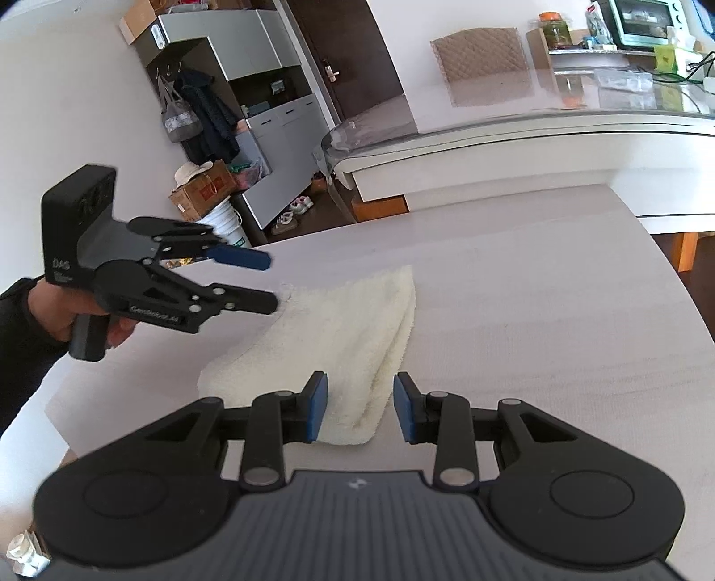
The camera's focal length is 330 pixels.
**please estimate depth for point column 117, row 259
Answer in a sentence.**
The z-distance from the camera to point column 117, row 259 is 7.8 in.

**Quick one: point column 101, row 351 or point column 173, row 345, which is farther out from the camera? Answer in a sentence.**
Of point column 173, row 345 and point column 101, row 351, the camera is farther from point column 173, row 345.

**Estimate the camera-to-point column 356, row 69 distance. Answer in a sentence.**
Looking through the camera, point column 356, row 69 is about 109.0 in away.

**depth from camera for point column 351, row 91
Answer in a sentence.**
Seen from the camera, point column 351, row 91 lies at a depth of 116.2 in.

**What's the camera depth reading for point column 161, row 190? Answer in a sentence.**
Point column 161, row 190 has a depth from the camera of 73.5 in.

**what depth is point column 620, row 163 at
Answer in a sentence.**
From the lens, point column 620, row 163 is about 9.9 in away.

